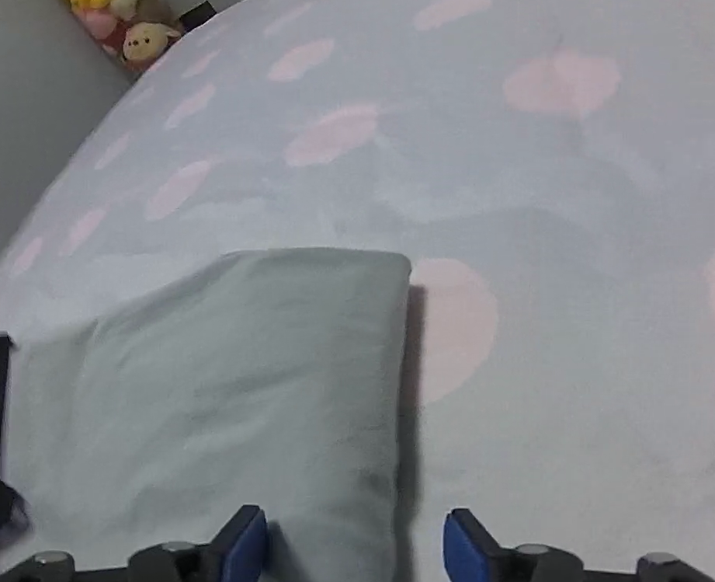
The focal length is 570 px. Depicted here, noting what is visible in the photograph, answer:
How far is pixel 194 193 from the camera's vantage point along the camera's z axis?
0.41m

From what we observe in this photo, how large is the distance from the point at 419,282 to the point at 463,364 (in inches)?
1.92

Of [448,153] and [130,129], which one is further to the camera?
[130,129]

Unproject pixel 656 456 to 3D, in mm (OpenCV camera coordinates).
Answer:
(86, 45, 145)

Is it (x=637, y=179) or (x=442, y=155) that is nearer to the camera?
(x=637, y=179)

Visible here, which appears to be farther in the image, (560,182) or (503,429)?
(560,182)

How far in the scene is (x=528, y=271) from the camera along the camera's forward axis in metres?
0.21

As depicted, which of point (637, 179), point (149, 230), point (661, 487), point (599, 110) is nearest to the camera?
point (661, 487)

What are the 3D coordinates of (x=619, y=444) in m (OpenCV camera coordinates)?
(0.077, 0.043, 0.154)

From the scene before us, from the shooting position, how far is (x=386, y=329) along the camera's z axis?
0.572 feet

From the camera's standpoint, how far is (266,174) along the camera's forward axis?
372mm

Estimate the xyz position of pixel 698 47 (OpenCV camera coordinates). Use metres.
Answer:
(0.181, -0.139, 0.255)

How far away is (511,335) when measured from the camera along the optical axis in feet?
0.65

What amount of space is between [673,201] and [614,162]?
3.7cm

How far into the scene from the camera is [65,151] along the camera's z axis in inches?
64.28

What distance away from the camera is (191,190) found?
1.392 ft

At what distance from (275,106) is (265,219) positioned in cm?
16.1

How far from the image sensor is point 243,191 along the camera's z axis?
1.228 ft

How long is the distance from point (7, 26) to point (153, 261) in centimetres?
168.5

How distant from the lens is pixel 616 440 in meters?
0.15

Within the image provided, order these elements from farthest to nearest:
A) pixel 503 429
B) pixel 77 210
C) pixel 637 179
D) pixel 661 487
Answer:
pixel 77 210 > pixel 637 179 > pixel 503 429 > pixel 661 487

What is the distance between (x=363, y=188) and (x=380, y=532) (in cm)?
20.4

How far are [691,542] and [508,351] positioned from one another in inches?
3.54
